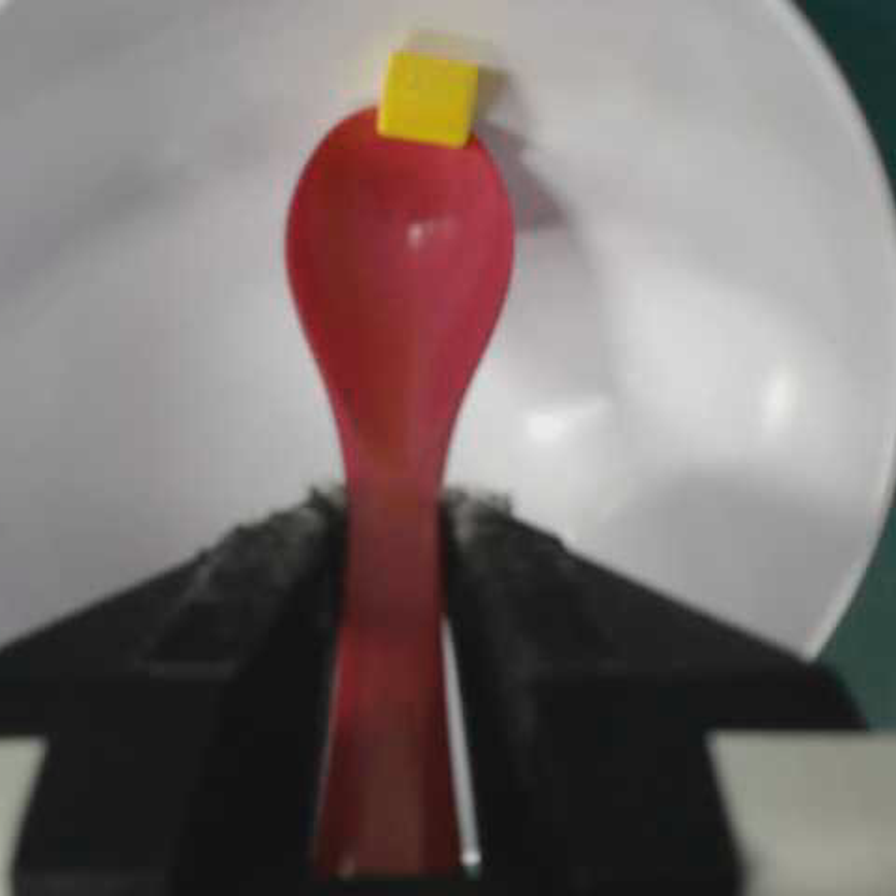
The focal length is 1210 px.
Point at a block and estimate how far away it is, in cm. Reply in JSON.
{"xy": [428, 101], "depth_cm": 19.2}
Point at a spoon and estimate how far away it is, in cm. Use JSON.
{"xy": [378, 336], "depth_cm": 17.8}
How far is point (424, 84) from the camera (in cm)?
19.2
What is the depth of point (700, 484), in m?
0.210
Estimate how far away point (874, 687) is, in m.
0.241
